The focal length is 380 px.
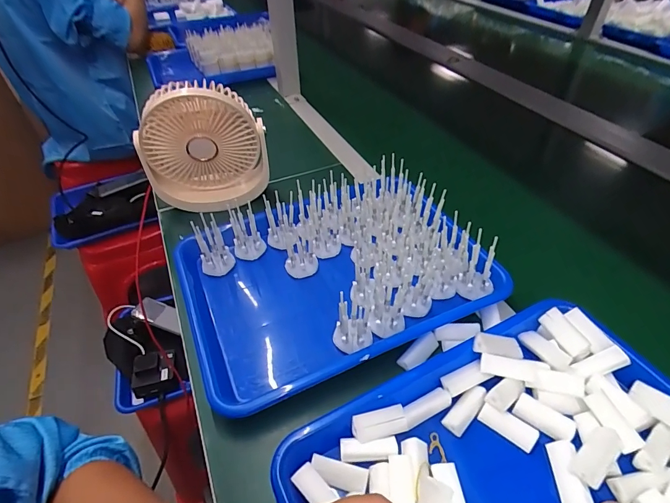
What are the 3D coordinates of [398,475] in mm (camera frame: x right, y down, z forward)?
(48, 170, 288)

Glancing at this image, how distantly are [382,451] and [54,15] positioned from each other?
107.5cm

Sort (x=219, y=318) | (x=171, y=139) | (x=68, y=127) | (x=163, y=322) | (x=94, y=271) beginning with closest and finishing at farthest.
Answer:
(x=219, y=318)
(x=171, y=139)
(x=163, y=322)
(x=94, y=271)
(x=68, y=127)

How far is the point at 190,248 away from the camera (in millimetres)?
455

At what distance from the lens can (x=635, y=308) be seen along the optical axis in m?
1.260

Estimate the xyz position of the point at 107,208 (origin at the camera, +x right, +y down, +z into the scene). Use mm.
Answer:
(-545, -103, 909)

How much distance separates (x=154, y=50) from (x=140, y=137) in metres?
0.680

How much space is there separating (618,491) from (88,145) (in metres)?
1.276

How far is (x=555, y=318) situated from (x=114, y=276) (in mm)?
924

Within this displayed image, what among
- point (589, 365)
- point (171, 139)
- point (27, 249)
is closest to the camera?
point (589, 365)

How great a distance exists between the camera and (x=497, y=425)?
0.324 metres

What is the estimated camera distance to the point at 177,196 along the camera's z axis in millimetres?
530

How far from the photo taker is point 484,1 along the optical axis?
1.469 metres

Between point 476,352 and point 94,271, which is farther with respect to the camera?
point 94,271

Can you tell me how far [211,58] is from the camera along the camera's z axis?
0.825 m

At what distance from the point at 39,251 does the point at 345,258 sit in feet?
4.551

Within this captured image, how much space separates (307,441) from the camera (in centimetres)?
30.4

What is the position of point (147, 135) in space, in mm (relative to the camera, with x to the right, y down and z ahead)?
(-229, -141, 464)

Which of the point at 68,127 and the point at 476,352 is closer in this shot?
the point at 476,352

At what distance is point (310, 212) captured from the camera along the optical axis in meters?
0.452

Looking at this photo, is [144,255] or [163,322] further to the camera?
[144,255]

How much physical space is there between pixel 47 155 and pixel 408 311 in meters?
1.206

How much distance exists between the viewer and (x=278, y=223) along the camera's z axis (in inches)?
19.46
